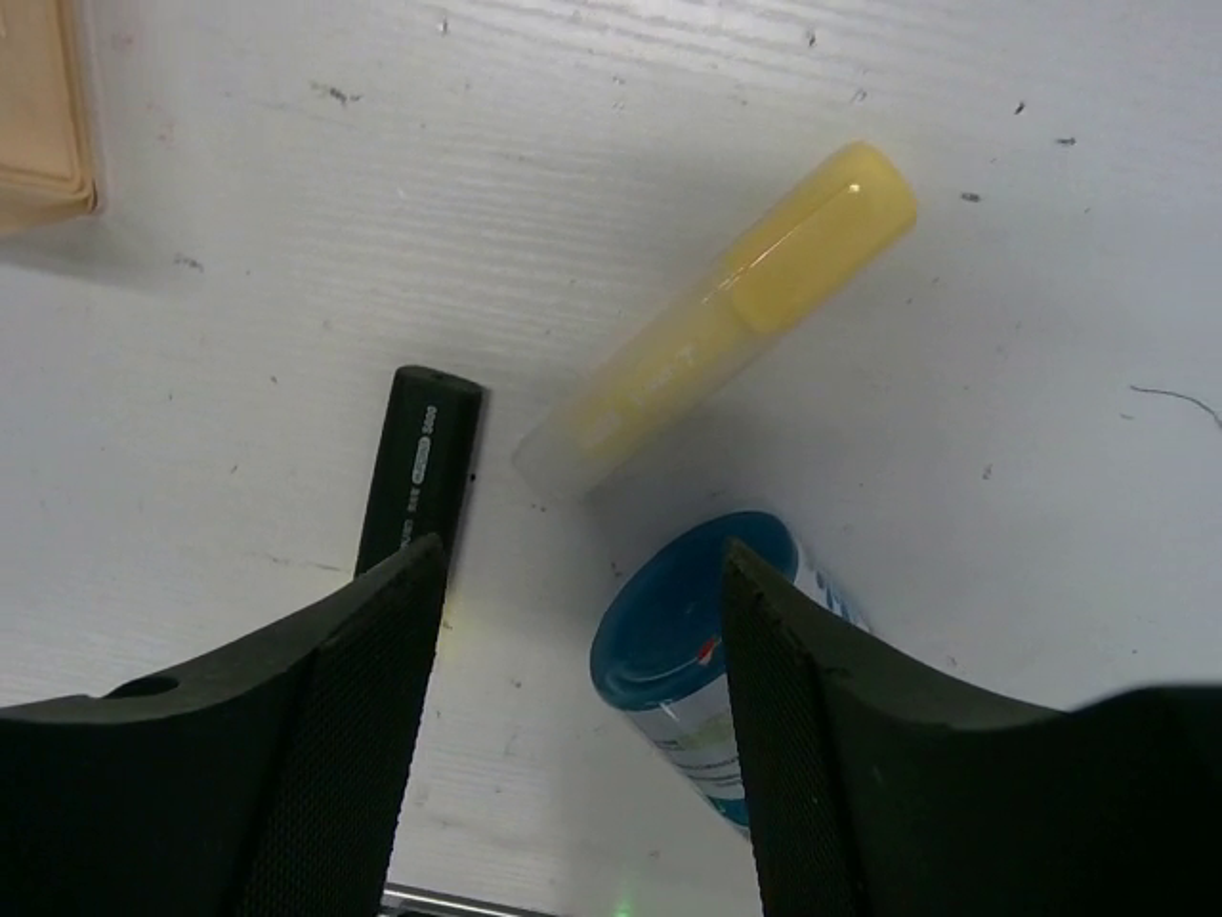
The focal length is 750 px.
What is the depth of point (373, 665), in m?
0.11
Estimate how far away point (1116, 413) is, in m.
0.19
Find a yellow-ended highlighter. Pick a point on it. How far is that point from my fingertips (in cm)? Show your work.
Where the fingertips would meet: pixel (579, 553), depth ≈ 14.9 cm
Yellow-ended highlighter: pixel (850, 209), depth ≈ 16.8 cm
Forward = object depth - fingertip depth = 16.8 - 14.9 = 1.9 cm
Right of the fingertips ≈ 6.0 cm
Down from the fingertips ≈ -7.5 cm
Total distance = √(forward² + right² + down²) = √(1.9² + 6.0² + (-7.5)²) = 9.8 cm
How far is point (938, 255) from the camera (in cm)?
17.9
